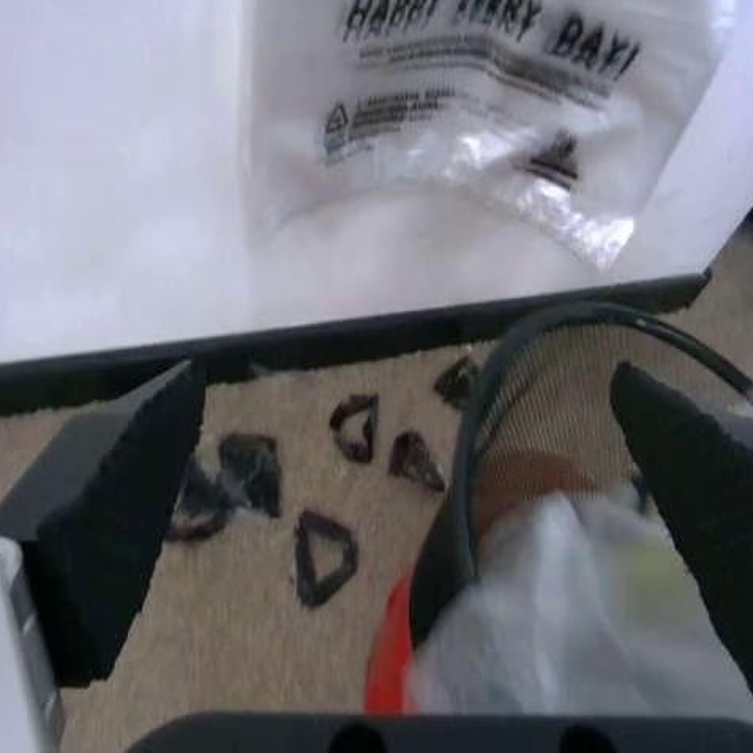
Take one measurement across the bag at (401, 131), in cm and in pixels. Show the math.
Actual span ≈ 29.7 cm
Endpoints: (250, 131), (681, 131)
Apparent span = 681 - 250 = 431 px
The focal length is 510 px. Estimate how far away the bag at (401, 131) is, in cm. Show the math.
Depth = focal length · actual span / apparent span = 510 · 29.7 / 431 = 35.1 cm
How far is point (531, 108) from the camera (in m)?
0.382
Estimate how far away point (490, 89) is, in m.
0.386
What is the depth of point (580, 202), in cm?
40.8
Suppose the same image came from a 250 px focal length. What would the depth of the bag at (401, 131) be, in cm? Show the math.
Depth = focal length · actual span / apparent span = 250 · 29.7 / 431 = 17.2 cm
